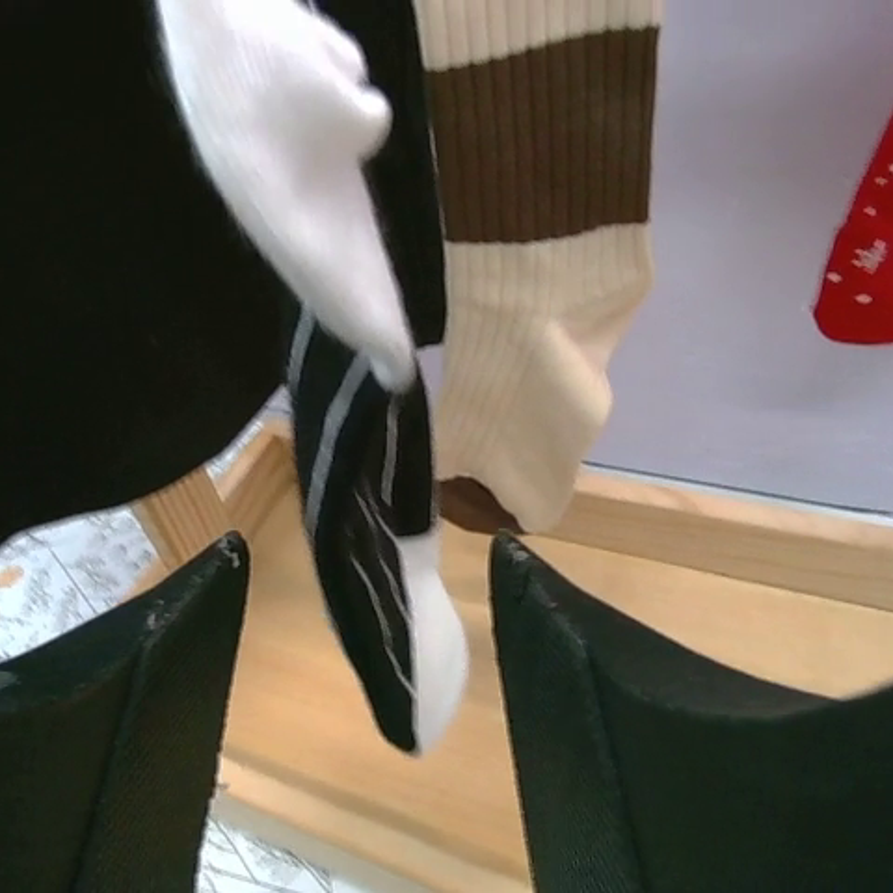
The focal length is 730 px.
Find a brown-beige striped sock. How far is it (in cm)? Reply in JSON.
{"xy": [540, 82], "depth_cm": 22.4}
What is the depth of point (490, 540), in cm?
46.2
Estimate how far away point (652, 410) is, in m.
0.480
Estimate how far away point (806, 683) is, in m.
0.360
